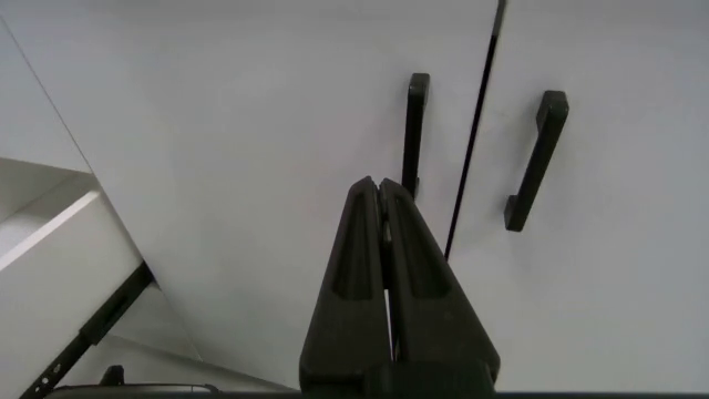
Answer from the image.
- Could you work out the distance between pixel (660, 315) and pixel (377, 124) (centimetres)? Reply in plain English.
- The Euclidean distance from pixel (660, 315) to pixel (377, 124) measures 31.5 centimetres.
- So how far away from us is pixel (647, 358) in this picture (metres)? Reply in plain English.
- Pixel (647, 358) sits 0.366 metres from the camera.
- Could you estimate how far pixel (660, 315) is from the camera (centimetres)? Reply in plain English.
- Looking through the camera, pixel (660, 315) is about 32.7 centimetres away.
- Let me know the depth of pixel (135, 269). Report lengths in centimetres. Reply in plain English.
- Pixel (135, 269) sits 51.4 centimetres from the camera.
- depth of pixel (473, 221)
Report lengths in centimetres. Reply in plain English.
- Measured from the camera, pixel (473, 221) is 32.0 centimetres away.
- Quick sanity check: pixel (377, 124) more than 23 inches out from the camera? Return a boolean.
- False
